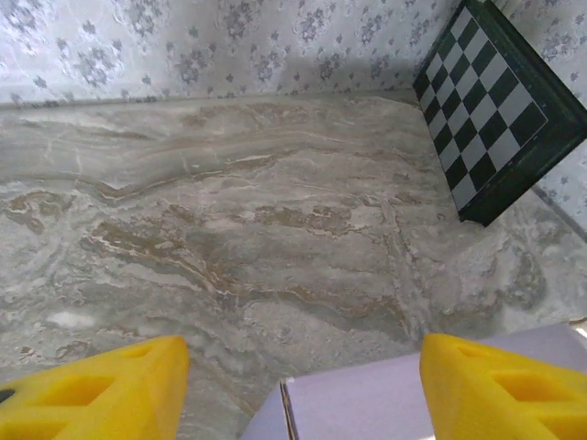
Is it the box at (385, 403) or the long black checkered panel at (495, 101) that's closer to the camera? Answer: box
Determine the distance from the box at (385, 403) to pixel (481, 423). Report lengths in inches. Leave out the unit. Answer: 4.4
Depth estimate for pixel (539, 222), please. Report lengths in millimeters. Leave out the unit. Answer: 554
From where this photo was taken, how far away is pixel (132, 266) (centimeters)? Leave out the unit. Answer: 32.2
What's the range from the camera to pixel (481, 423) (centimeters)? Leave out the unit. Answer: 6.4
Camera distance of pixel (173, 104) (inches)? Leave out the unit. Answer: 18.6
